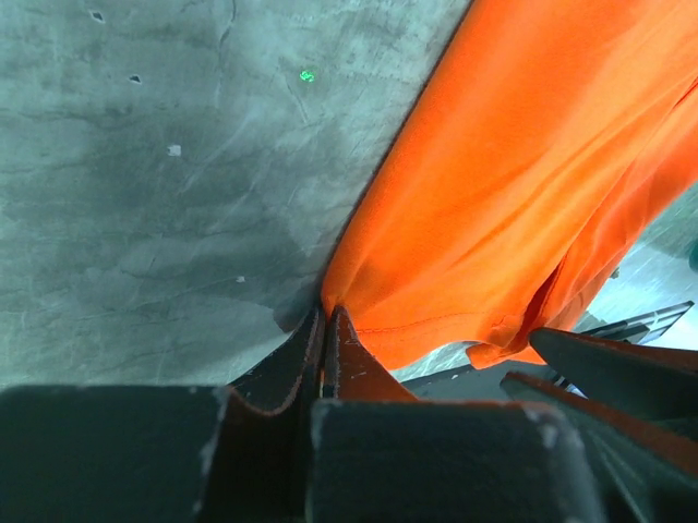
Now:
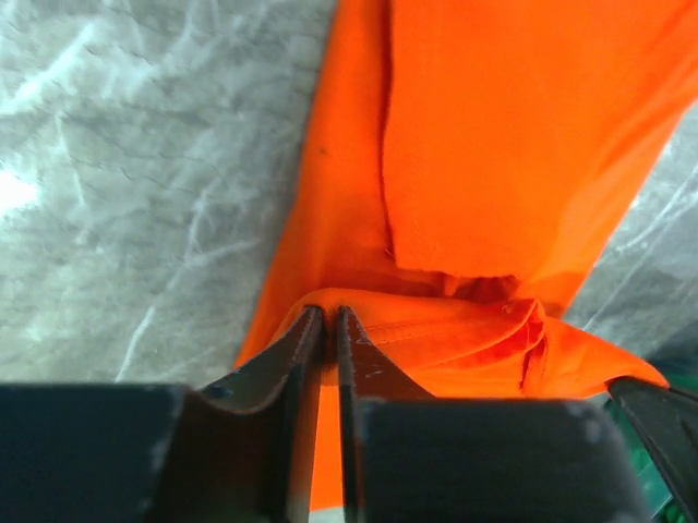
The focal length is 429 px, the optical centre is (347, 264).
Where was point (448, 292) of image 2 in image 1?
out of view
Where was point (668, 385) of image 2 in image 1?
moved
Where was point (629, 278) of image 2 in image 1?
out of view
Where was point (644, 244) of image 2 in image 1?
out of view
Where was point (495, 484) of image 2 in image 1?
on the gripper
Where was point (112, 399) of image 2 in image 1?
on the gripper
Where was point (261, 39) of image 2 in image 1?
out of view
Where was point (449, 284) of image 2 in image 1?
out of view
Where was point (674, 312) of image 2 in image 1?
out of view
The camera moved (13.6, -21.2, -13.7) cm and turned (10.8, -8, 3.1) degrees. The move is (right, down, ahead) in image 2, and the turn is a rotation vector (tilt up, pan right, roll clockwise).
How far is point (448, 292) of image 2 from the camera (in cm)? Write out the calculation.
Match in image 1: out of view, so can't triangulate
Depth ≈ 20.6 cm
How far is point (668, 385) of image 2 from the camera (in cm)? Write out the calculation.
Match in image 1: it moved, so can't triangulate
Depth ≈ 22.7 cm
